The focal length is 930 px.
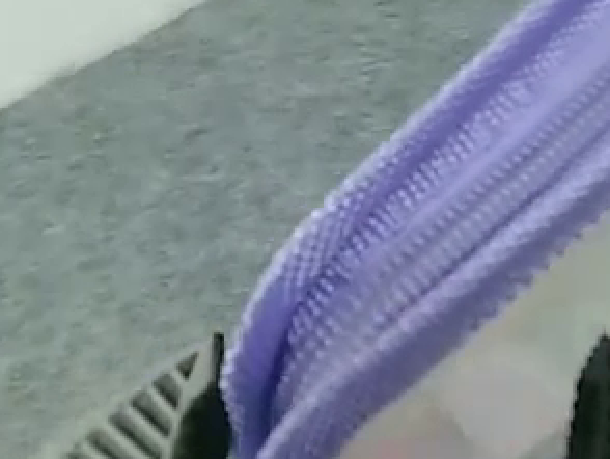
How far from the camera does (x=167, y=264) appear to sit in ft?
1.248

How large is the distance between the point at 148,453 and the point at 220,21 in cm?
42.4

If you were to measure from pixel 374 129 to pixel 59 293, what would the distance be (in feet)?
0.513

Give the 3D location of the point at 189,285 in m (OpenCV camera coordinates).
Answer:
(-0.045, 0.022, 0.370)

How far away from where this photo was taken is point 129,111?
0.460m

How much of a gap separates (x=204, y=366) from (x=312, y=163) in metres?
0.292

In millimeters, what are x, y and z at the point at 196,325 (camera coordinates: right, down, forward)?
(-41, 36, 355)

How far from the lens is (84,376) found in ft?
1.129

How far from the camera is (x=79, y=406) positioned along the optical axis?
334 mm

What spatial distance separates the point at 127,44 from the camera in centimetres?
50.4

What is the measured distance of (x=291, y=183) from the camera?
406 millimetres

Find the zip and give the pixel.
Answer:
(577,106)

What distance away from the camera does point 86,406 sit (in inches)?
13.14

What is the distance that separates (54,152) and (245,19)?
0.132 m

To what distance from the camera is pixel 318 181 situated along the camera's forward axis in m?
0.405
